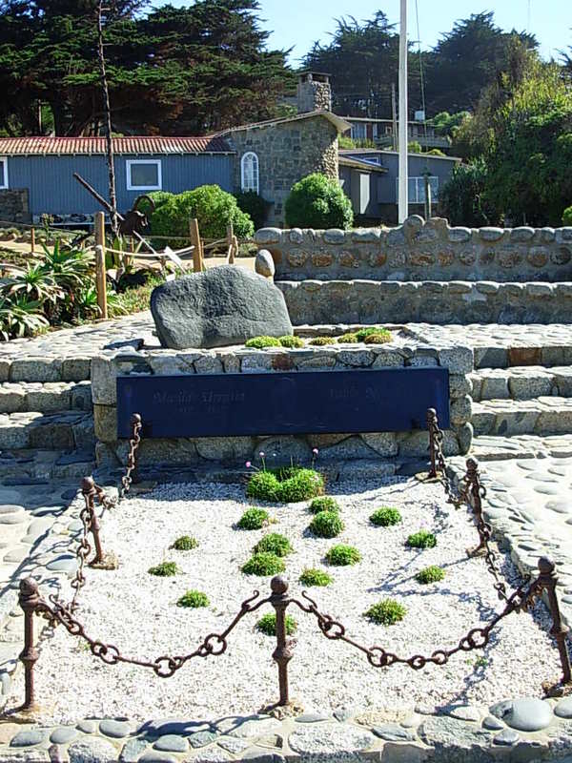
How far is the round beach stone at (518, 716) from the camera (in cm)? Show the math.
Edge pixels: (491, 713), (553, 713)
True span ≈ 24.6 cm
Apparent span = 553 - 491 = 62 px
Focal length ≈ 940 px
Distance from the camera = focal length × true span / apparent span = 940 × 24.6 / 62 = 373.0 cm
